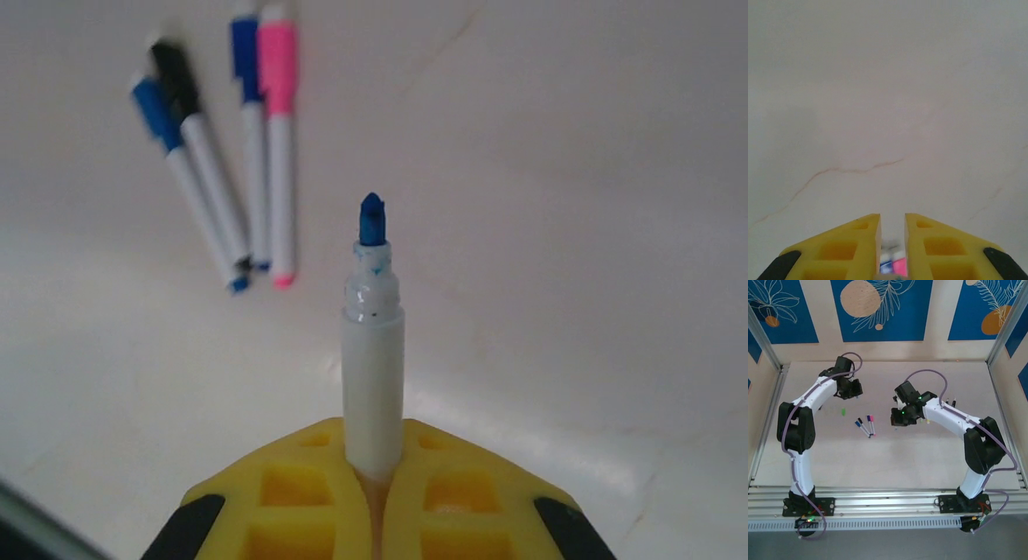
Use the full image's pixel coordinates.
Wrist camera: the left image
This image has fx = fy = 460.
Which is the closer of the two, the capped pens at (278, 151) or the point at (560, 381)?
The point at (560, 381) is closer.
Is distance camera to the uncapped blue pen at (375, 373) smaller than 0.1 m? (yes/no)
yes
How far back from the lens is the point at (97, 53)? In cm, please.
About 23.0 cm.
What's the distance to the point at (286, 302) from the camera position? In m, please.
It's about 0.211 m away.
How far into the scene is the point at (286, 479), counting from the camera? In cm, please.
Looks like 7.1 cm.
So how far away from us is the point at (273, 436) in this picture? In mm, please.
The point at (273, 436) sits about 229 mm away.
